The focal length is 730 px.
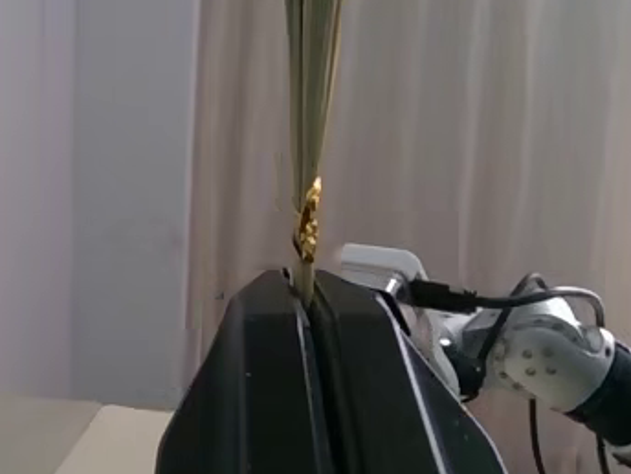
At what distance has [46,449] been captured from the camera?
674 mm

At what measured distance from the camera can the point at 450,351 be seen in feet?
1.393

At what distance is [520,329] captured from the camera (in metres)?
0.433

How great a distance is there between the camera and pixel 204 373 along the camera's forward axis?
7.2 centimetres

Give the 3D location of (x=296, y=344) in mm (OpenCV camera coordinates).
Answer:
(-2, 11, 74)

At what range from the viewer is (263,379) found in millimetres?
69

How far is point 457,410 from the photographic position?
0.070 metres

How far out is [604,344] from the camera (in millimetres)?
444

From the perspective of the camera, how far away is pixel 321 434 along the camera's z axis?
0.065 m

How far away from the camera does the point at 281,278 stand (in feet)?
0.300

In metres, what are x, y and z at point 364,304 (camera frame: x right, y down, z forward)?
(0.005, 0.008, 0.082)
